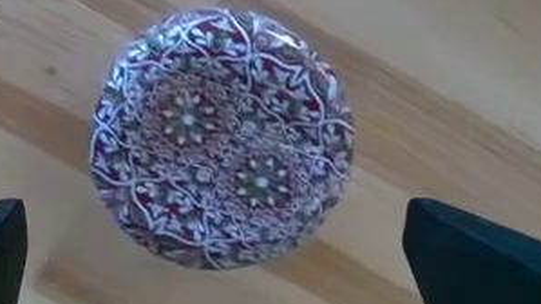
the point at (250, 125) observed depth - 0.13 m.
the point at (393, 221) observed depth - 0.20 m.
the point at (435, 190) observed depth - 0.19 m.
the point at (474, 93) observed depth - 0.19 m.
the point at (29, 286) observed depth - 0.18 m.
the point at (33, 228) observed depth - 0.17 m.
the point at (216, 187) camera range - 0.14 m.
the point at (435, 190) to the point at (33, 228) dist - 0.13 m.
